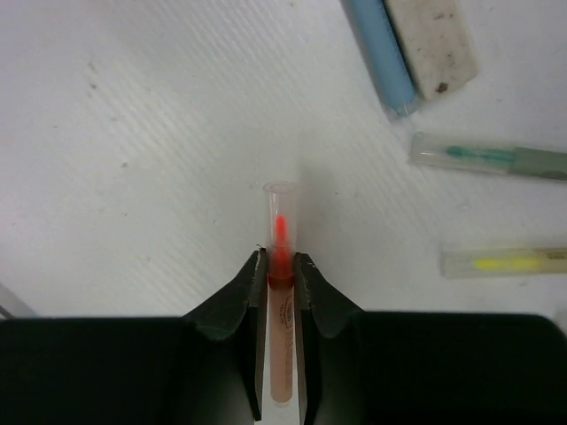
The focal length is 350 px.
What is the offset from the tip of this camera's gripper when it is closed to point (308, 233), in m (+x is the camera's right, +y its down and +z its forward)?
(0.013, -0.011, 0.012)

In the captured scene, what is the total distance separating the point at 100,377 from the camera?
0.03 metres

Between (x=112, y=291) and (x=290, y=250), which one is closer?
(x=290, y=250)

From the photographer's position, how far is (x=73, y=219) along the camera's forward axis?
16.7cm

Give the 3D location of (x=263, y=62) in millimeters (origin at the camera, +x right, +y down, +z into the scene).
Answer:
(-7, -58, 135)

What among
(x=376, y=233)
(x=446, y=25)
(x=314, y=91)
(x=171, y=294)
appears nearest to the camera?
(x=446, y=25)

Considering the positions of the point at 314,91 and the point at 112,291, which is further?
the point at 112,291

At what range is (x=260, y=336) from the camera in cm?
10.3

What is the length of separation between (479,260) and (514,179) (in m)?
0.04

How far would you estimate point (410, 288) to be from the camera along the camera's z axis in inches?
6.64

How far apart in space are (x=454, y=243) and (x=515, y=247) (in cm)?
2.8

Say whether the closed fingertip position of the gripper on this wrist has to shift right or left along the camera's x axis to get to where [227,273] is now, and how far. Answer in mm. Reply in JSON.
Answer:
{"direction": "left", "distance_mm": 26}

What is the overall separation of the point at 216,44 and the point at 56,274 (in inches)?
5.59

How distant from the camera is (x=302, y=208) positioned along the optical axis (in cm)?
15.7

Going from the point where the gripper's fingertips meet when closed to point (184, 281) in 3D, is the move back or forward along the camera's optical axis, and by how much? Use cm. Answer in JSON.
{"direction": "forward", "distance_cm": 2.7}

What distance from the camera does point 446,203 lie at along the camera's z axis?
152mm

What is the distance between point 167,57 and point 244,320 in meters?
0.11

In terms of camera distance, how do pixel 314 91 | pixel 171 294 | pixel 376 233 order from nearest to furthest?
1. pixel 314 91
2. pixel 376 233
3. pixel 171 294

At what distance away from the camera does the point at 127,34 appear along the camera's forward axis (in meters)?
0.13

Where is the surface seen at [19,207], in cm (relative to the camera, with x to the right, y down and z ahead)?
(-12.6, -0.2, 16.7)

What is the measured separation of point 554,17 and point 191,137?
14.3 cm

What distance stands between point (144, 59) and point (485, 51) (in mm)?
130

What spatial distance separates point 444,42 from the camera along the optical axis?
119 millimetres

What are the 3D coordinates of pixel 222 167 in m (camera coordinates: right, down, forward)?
(-0.025, -0.019, 0.152)

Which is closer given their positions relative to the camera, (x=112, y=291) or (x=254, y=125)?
(x=254, y=125)

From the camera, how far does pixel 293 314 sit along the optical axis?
0.480ft

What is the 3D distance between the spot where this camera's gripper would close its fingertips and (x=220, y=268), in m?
0.04
